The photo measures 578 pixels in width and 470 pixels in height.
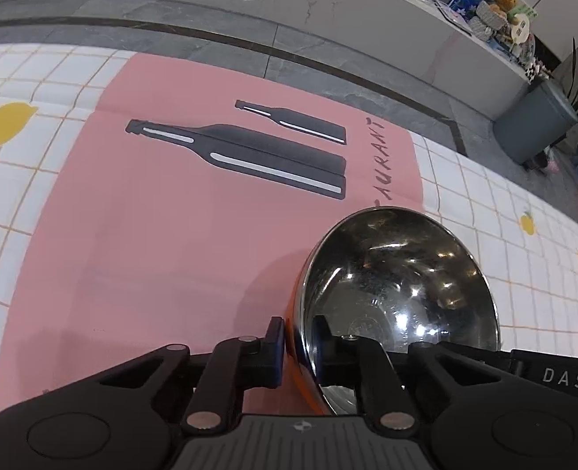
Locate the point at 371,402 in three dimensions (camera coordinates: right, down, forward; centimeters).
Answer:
(1.8, 3.7, 6.5)

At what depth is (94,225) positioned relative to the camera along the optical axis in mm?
190

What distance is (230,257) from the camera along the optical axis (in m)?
0.212

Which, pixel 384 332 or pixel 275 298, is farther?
pixel 275 298

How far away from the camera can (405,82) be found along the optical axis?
3.961ft

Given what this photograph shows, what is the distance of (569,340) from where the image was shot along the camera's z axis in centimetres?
30.3

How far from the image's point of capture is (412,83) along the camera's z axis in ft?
4.024

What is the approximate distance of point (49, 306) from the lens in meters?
0.160

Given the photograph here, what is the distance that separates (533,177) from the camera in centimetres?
131.7

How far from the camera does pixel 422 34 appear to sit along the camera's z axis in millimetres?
1065

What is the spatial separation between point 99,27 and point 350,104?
934 millimetres

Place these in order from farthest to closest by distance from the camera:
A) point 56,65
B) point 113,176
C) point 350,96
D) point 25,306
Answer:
point 350,96 → point 56,65 → point 113,176 → point 25,306

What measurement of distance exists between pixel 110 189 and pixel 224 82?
0.485ft

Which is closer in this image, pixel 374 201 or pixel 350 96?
pixel 374 201

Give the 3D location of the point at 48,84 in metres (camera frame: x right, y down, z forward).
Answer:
(-0.223, -0.140, 0.220)

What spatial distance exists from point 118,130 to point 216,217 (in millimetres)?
110

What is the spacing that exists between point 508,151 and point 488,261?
4.471ft

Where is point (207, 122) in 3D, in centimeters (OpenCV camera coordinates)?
(-6.6, -9.1, 25.2)

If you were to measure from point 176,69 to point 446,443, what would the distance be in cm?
32.5

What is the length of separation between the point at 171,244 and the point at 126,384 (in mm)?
138

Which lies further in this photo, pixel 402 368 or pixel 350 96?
pixel 350 96

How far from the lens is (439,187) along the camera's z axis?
314 millimetres

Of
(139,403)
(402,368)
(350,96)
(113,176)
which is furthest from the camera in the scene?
(350,96)
